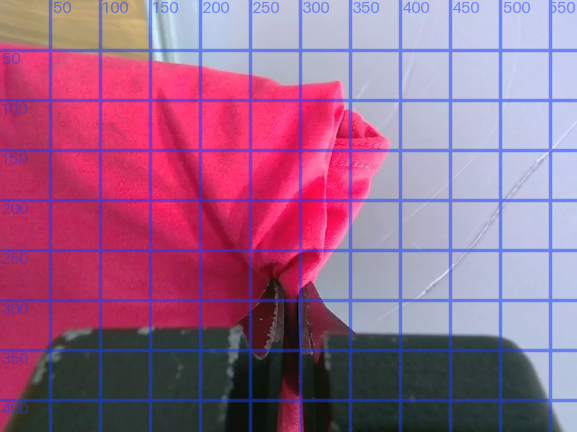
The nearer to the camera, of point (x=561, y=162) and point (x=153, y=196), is point (x=153, y=196).
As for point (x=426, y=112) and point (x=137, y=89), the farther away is point (x=426, y=112).
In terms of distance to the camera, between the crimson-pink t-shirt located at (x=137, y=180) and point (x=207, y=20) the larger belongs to point (x=207, y=20).
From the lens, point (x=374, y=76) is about 27.8cm away.
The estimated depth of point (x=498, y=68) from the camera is 23.7cm.
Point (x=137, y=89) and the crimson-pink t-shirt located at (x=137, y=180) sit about 4.7cm from each other.
